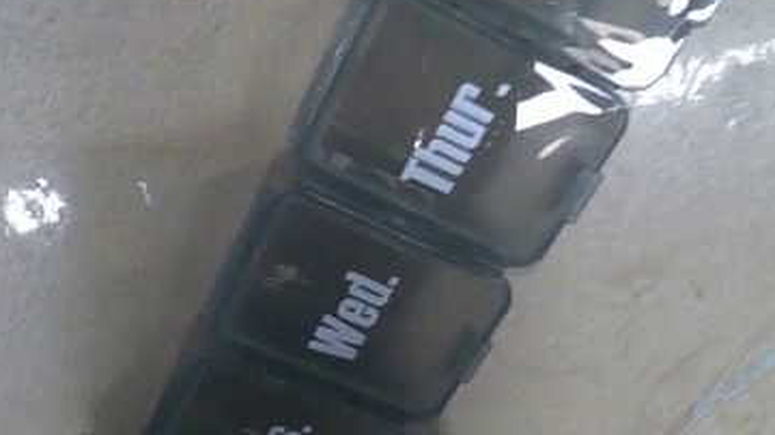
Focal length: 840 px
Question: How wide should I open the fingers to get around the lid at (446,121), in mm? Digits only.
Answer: 25

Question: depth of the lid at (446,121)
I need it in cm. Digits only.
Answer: 11

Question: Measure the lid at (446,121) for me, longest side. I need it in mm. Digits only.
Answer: 39

